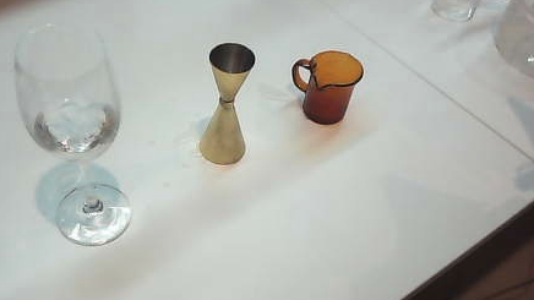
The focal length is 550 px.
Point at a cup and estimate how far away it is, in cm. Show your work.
Location: (334, 71)
Endpoints: (320, 53), (342, 117)
Span in pixels = sqrt((342 - 320)**2 + (117 - 53)**2) = 68 px
Actual span ~ 7.6 cm
Depth = focal length * actual span / span in pixels = 550 * 7.6 / 68 = 61.5 cm
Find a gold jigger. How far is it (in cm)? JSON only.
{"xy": [232, 61], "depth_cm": 52.6}
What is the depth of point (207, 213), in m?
0.568
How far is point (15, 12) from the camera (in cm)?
74.3
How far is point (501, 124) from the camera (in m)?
0.656
